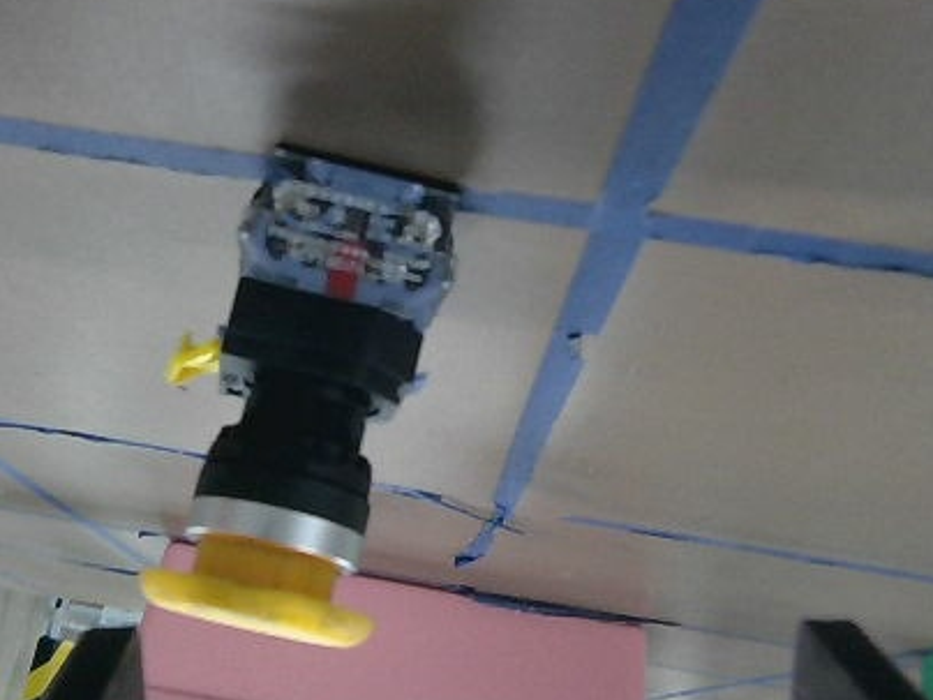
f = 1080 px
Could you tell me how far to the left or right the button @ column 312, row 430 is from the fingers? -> left: 2.4 centimetres
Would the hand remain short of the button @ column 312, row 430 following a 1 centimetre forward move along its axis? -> yes
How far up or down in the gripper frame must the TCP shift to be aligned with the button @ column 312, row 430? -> up: 2.5 centimetres
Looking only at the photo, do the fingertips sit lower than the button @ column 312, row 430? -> yes
